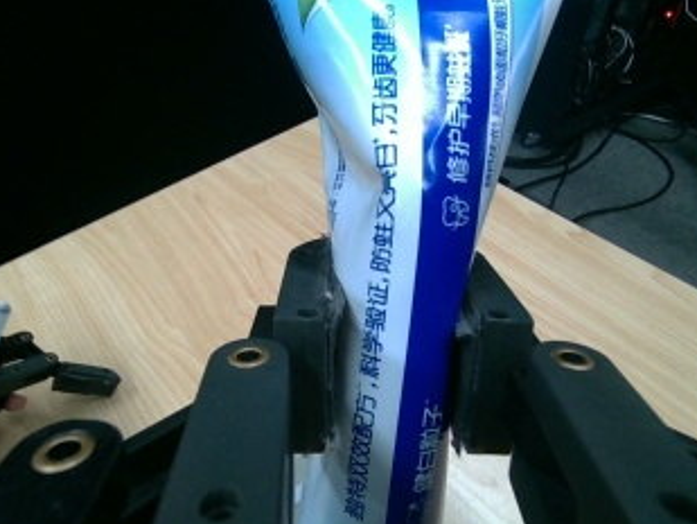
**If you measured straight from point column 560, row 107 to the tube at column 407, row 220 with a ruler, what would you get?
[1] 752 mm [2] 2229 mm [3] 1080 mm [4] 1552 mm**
4

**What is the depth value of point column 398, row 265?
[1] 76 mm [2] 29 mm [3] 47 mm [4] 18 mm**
1

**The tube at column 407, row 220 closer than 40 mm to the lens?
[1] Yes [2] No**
2

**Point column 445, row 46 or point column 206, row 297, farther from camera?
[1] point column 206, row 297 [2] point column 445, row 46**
1

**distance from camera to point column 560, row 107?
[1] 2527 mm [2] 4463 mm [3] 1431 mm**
3

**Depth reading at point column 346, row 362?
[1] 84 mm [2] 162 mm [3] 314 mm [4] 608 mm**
1

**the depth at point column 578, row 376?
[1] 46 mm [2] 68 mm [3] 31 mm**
2

